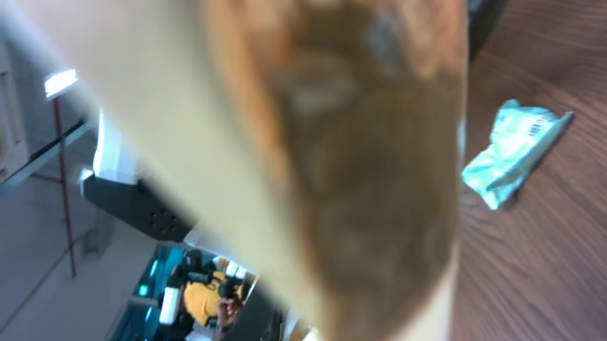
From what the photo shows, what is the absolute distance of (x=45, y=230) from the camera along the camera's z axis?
11.807 feet

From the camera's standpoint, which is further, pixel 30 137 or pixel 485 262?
pixel 30 137

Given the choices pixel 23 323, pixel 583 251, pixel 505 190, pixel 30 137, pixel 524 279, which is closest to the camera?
pixel 583 251

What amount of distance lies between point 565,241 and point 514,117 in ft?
0.481

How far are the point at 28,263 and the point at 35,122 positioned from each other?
1.657 metres

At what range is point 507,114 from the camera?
1.213 feet

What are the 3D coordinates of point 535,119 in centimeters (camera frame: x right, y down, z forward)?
(25.8, -5.4, 33.5)

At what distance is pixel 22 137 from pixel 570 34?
4012 mm

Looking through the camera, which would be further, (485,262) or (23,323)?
(23,323)

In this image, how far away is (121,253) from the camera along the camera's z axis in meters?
3.919

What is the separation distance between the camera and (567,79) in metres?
0.336

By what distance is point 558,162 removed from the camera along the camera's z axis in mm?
319

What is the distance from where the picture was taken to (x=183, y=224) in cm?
37.9

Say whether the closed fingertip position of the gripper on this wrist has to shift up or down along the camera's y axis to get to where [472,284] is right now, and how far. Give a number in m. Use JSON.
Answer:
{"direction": "down", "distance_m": 0.108}

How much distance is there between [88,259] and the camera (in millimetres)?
3831

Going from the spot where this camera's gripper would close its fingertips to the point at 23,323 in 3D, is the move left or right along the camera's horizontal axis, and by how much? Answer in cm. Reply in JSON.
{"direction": "left", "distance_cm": 314.5}

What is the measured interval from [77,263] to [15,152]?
1585 mm

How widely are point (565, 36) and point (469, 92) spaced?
0.486 ft

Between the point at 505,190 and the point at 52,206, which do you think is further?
the point at 52,206

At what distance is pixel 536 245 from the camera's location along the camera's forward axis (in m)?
0.315

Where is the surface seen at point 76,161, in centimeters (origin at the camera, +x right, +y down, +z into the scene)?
(-280.0, -9.4, 380.5)

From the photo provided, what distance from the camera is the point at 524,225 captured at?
1.096ft

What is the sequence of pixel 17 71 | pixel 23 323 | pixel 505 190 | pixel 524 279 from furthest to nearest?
pixel 23 323
pixel 17 71
pixel 505 190
pixel 524 279

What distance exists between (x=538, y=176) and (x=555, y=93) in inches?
3.88

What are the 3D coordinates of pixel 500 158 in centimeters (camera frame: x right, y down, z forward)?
(23.5, -1.2, 36.0)

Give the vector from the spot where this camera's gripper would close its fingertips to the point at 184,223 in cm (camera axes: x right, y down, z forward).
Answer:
(-14.3, 3.2, 28.4)

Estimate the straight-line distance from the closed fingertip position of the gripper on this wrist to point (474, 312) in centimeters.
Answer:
36.3
